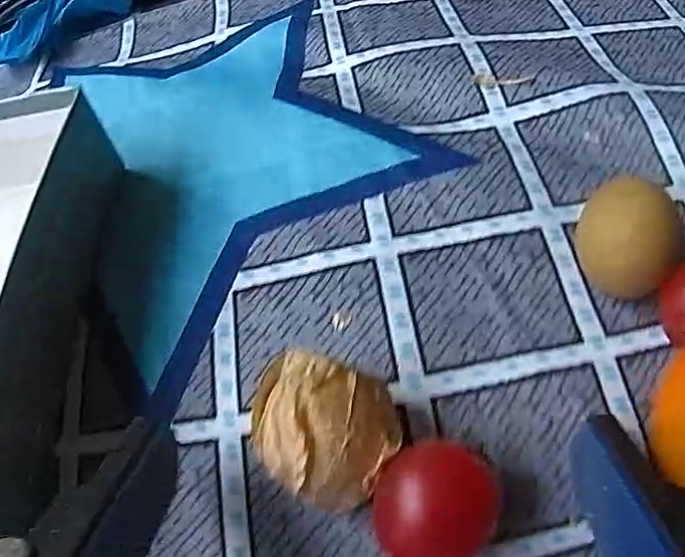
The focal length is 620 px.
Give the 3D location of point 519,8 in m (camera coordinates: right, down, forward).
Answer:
(0.064, -0.100, 0.206)

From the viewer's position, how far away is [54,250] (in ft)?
0.476

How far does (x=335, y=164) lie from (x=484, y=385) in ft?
0.253

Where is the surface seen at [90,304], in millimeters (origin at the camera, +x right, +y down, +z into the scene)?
(-70, 7, 161)

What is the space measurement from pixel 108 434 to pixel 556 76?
0.534 ft

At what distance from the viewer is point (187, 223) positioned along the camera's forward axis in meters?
0.171

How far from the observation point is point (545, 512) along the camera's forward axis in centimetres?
11.2

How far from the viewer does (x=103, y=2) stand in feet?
0.784

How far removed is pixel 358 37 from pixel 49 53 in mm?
144

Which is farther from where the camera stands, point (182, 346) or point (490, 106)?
point (490, 106)

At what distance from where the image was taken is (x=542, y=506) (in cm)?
11.3

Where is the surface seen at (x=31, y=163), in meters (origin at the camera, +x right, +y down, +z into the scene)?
(-0.102, -0.037, 0.182)

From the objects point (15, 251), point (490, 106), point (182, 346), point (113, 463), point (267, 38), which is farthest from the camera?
point (267, 38)

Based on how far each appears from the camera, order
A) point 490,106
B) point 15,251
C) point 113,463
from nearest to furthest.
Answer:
point 113,463, point 15,251, point 490,106

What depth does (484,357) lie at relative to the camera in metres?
0.133

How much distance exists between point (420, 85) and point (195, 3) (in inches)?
4.62

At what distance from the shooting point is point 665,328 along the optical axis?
0.381 feet

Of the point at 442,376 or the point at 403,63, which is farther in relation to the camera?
the point at 403,63

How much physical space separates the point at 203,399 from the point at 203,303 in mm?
27

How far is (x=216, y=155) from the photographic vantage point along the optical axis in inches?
7.24

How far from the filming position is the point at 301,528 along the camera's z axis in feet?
0.392

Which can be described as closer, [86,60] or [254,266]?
[254,266]

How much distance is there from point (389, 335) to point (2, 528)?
3.86 inches
